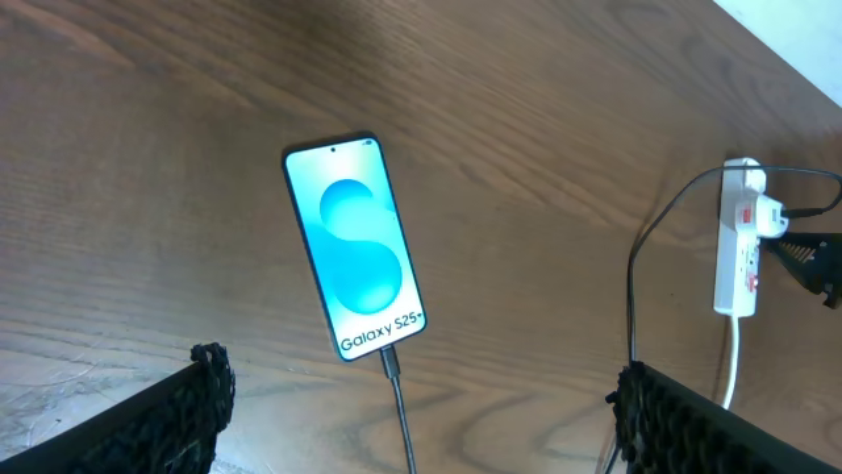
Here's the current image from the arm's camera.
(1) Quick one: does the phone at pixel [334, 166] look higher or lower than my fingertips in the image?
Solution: higher
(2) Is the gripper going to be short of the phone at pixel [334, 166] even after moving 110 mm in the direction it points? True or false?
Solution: true
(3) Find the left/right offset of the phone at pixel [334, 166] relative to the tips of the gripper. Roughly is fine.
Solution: 64 mm to the left
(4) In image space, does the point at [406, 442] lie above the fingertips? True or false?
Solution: false
